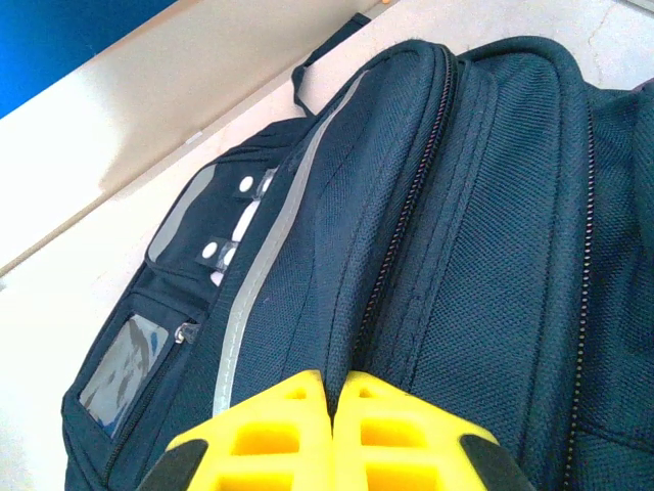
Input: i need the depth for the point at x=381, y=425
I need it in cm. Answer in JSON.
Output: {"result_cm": 7.2}
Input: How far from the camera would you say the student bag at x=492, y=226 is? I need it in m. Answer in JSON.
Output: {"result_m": 0.102}
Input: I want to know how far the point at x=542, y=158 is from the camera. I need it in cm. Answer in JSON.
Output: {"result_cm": 10.4}
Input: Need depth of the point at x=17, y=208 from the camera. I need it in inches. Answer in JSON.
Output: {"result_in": 17.7}
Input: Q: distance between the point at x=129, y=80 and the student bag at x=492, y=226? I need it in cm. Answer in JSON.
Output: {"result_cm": 45.0}
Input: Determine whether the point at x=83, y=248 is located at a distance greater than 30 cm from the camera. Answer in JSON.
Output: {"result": true}
